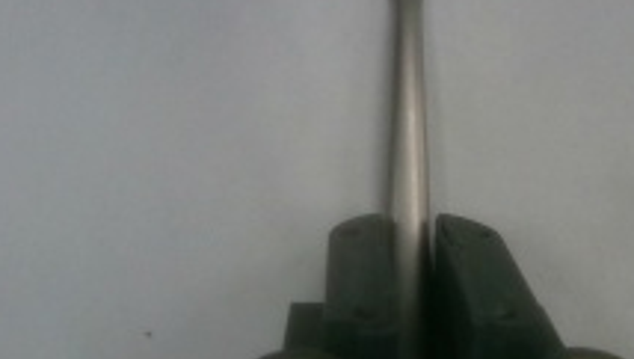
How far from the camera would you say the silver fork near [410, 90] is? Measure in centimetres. About 12cm from the camera.
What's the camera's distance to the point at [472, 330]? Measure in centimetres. It's about 7cm away.
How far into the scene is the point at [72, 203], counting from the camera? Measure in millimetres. About 120mm from the camera.
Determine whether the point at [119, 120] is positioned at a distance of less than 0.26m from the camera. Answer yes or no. yes
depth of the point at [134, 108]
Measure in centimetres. Maybe 12cm.
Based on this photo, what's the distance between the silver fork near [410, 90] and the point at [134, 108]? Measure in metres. Somewhere around 0.05m.
